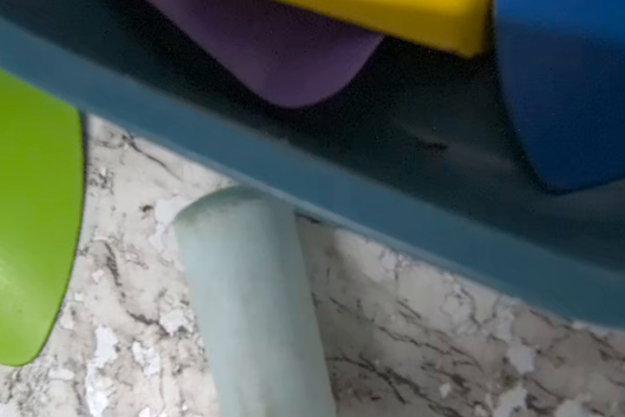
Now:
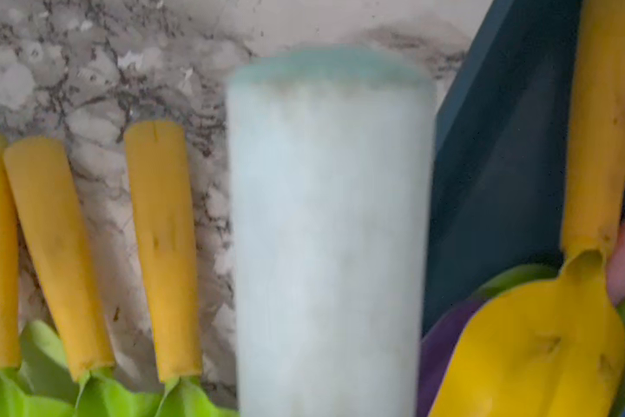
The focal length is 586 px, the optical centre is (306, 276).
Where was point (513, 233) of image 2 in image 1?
out of view
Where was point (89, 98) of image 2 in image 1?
out of view
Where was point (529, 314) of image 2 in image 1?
out of view
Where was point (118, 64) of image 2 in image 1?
out of view
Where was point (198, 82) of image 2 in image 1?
out of view
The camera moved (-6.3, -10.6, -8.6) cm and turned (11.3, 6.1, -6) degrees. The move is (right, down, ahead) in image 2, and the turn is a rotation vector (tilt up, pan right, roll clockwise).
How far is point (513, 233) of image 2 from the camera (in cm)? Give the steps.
In image 1: out of view, so can't triangulate
Depth ≈ 23.1 cm
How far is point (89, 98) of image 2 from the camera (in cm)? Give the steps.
In image 1: out of view, so can't triangulate
Depth ≈ 27.2 cm
